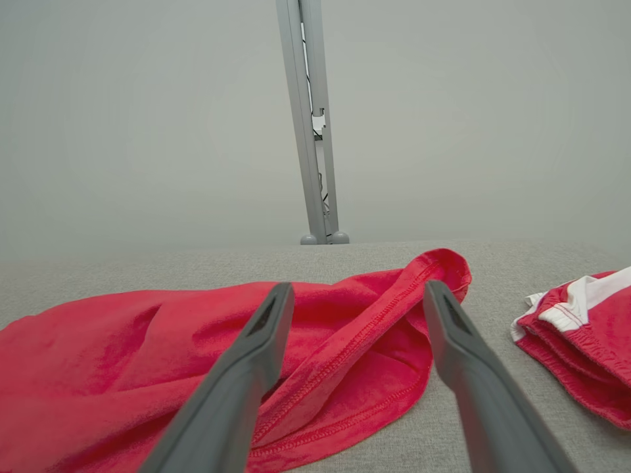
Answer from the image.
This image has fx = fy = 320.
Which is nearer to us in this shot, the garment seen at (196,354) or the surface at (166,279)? the garment seen at (196,354)
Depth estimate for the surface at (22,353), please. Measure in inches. 10.6 in
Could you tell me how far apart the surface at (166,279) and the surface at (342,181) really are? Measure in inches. 16.3 in
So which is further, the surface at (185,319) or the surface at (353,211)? the surface at (353,211)
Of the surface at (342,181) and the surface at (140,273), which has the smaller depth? the surface at (140,273)
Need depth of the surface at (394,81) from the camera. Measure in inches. 23.6 in
